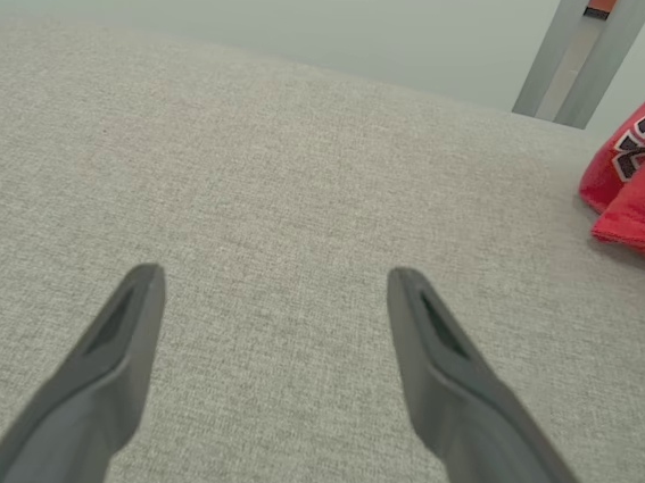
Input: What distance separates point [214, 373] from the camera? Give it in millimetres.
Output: 194 millimetres
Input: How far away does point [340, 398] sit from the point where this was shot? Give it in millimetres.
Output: 197 millimetres
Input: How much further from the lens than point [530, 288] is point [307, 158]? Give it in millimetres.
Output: 49 millimetres
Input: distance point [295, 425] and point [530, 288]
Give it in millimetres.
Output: 133 millimetres
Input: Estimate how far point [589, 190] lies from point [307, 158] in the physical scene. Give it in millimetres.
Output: 158 millimetres
